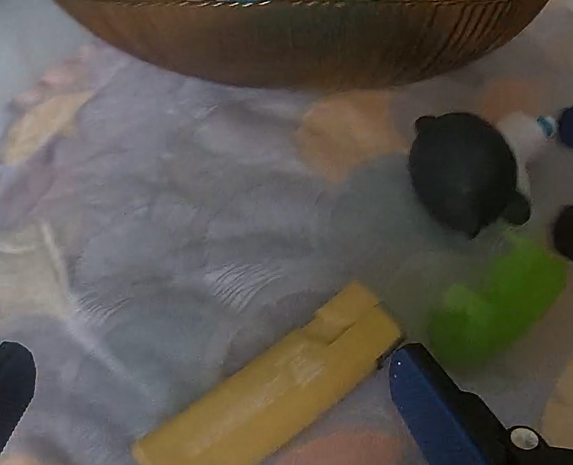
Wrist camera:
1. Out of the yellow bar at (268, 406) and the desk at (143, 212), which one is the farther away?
The desk.
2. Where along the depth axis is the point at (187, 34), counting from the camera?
Roughly 11.8cm.
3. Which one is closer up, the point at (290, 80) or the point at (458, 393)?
The point at (458, 393).
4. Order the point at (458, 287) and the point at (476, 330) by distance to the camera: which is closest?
The point at (476, 330).
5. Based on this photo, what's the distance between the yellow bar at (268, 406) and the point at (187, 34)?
Roughly 10.9cm.
